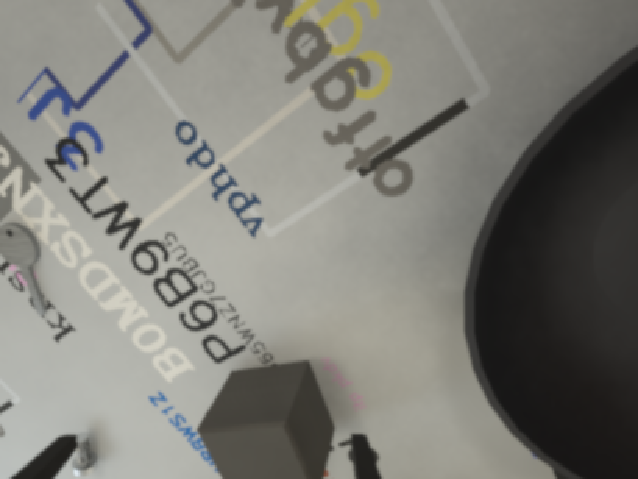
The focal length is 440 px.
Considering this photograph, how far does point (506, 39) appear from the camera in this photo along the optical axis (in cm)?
15.5

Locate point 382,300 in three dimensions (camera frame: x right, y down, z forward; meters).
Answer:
(0.029, 0.028, 0.201)

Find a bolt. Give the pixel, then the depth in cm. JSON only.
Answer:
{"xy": [85, 457], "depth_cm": 27.6}

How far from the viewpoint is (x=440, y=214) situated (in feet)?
0.596

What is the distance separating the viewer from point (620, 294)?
17.5 cm

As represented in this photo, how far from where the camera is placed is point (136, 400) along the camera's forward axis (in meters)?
0.260

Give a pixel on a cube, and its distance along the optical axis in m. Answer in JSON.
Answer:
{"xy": [270, 432], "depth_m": 0.185}

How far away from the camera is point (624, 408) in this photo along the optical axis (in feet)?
0.572

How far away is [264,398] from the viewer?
20.2 cm

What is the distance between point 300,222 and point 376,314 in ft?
0.184

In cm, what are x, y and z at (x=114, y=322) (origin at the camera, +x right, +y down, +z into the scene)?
(-11.4, 4.7, 24.0)

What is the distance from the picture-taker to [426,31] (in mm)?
159

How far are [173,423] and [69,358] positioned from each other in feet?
0.243

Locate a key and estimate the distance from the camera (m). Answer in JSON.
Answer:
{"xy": [21, 256], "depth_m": 0.232}

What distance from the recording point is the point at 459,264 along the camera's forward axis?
0.188m
